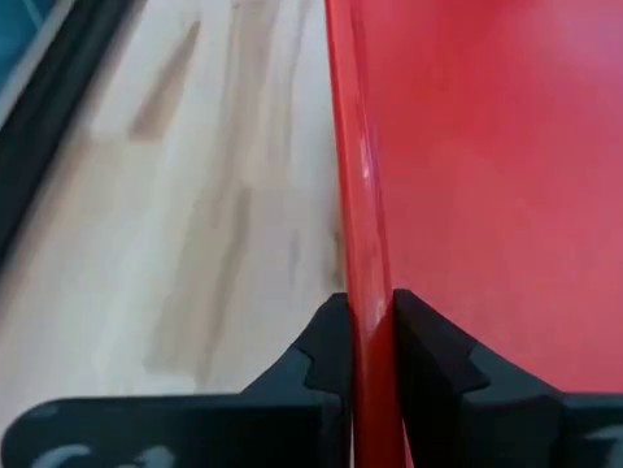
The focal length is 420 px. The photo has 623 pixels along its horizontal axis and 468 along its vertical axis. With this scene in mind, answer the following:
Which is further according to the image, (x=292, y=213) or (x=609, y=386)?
(x=292, y=213)

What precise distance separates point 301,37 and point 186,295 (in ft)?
0.570

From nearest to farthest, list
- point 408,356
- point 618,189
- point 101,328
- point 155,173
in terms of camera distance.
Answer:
1. point 408,356
2. point 618,189
3. point 101,328
4. point 155,173

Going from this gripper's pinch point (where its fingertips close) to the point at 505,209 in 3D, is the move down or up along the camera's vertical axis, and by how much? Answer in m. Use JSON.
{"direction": "up", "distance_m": 0.029}

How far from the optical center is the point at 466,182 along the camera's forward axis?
145mm

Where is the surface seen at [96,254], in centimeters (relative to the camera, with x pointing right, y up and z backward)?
(-9.7, -0.9, -19.4)

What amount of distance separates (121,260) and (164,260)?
0.019 meters

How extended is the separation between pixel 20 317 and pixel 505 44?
0.779ft

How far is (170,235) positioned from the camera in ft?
0.647

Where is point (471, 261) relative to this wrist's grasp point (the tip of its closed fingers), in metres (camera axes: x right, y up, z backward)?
(0.036, 0.011, -0.024)

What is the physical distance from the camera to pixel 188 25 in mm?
270

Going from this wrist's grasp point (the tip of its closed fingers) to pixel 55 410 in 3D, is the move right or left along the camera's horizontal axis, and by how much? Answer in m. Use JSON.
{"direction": "left", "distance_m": 0.037}

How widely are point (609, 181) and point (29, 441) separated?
18.7 cm

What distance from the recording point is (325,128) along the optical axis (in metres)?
0.225

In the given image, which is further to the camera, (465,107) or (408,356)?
(465,107)

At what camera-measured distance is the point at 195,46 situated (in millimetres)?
261

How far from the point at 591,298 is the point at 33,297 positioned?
21.9 cm

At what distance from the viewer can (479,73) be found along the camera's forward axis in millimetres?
169

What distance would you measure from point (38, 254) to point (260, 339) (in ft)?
0.365

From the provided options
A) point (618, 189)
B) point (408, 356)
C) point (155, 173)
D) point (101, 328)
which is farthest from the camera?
point (155, 173)

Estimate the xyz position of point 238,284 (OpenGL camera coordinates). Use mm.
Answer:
(-32, -22, -184)

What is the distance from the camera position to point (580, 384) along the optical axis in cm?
12.1

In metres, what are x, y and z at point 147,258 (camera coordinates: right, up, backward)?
(-0.074, -0.011, -0.193)

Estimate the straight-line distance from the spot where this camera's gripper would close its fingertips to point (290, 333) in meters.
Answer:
0.072

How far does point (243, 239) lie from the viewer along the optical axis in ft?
0.639

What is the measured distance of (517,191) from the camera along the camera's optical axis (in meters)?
0.147

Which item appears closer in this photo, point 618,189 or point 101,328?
point 618,189
